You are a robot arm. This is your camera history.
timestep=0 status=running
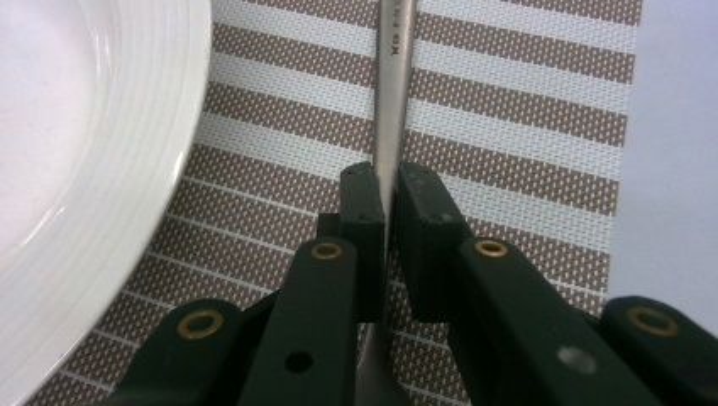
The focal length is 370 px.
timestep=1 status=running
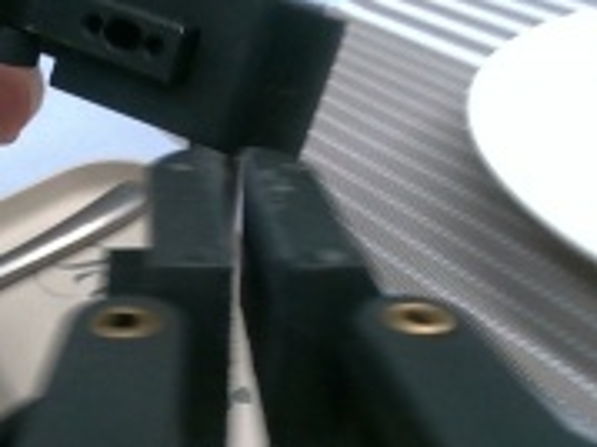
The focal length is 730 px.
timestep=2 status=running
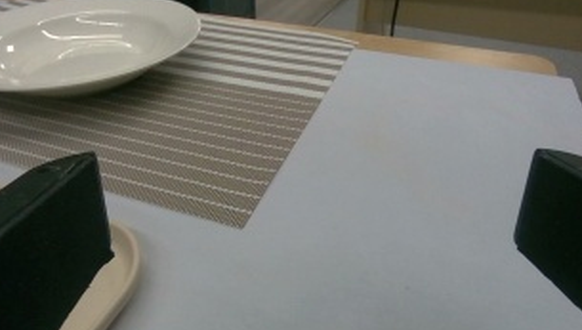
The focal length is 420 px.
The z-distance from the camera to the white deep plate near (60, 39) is 16 inches.
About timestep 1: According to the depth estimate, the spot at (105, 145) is 13 inches from the camera.
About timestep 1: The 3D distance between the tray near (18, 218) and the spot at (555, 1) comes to 13 inches.
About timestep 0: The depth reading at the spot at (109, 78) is 4 inches.
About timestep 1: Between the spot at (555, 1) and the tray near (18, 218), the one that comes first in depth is the tray near (18, 218).
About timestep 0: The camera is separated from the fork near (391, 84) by 5 inches.
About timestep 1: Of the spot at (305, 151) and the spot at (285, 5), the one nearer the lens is the spot at (285, 5).
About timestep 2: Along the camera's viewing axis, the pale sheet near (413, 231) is 9 inches out.
